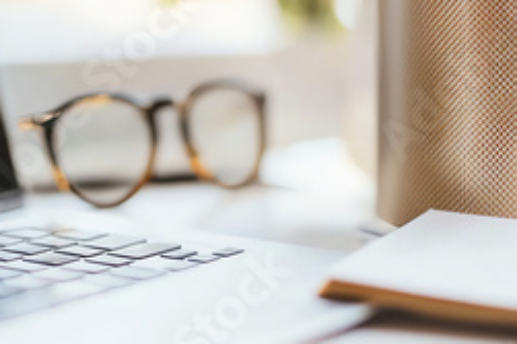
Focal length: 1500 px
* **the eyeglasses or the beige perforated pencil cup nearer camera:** the beige perforated pencil cup
